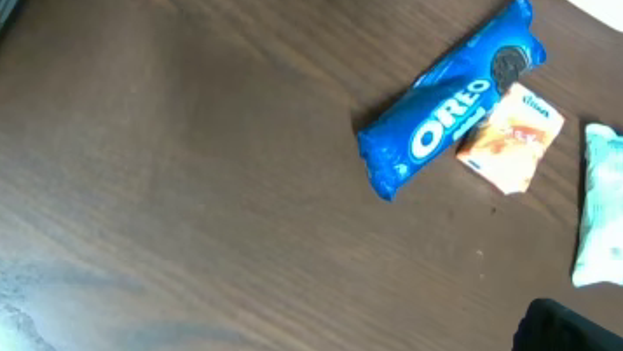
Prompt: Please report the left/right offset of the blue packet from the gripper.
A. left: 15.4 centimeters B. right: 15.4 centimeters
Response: B

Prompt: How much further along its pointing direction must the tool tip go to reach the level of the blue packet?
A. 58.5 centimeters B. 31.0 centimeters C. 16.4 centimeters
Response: B

